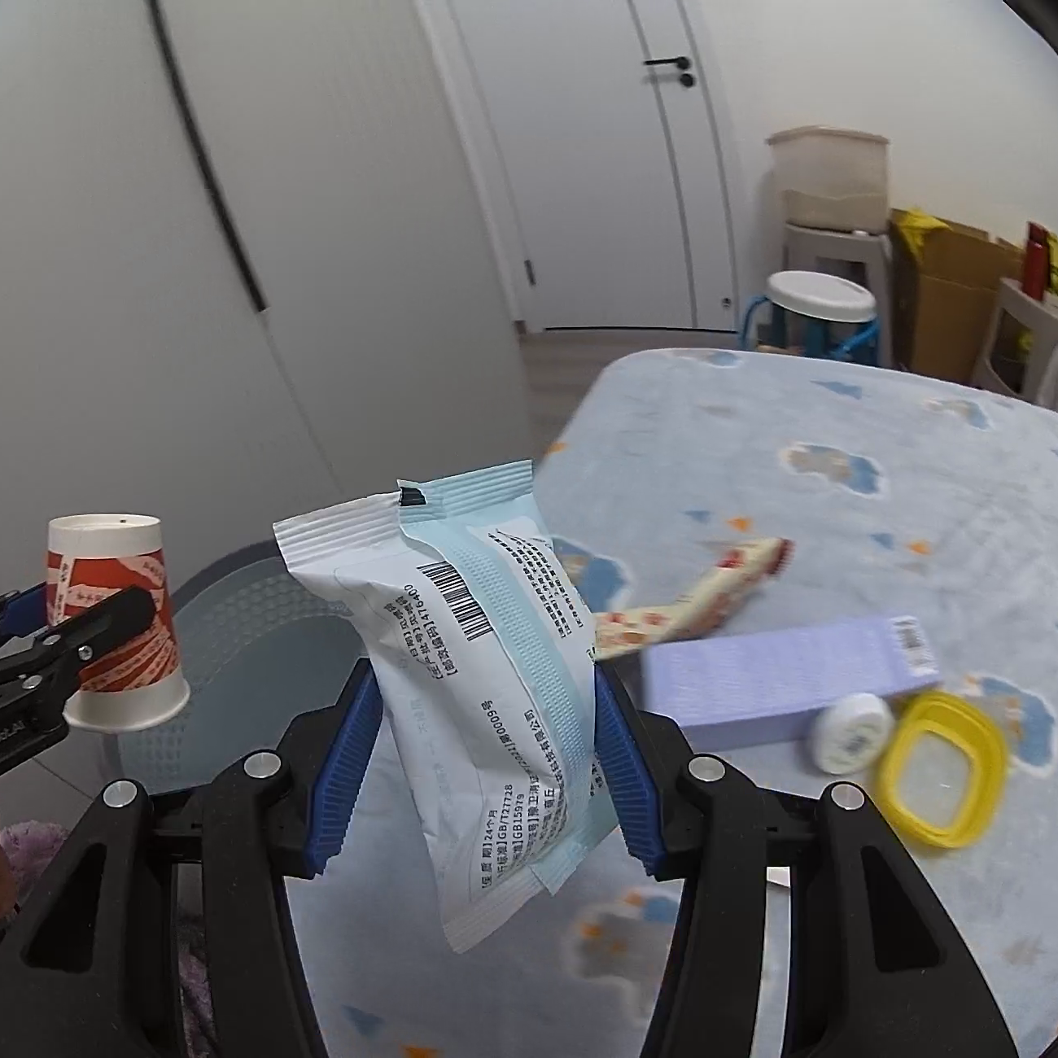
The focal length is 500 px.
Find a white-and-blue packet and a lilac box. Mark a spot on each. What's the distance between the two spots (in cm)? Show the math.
White-and-blue packet: pixel (484, 675), depth ≈ 9.6 cm
Lilac box: pixel (785, 679), depth ≈ 18.4 cm
Gap in the image plane ≈ 13.5 cm
Depth gap = 18.4 - 9.6 = 8.8 cm
Distance = sqrt(gap in the image plane^2 + depth gap^2) = sqrt(13.5^2 + 8.8^2) = 16.1 cm
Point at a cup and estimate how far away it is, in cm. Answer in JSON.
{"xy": [140, 667], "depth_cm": 16.1}
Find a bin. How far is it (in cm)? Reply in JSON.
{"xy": [257, 642], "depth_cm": 44.3}
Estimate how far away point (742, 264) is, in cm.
131.9
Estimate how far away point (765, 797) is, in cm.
6.9
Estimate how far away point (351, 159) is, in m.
0.514
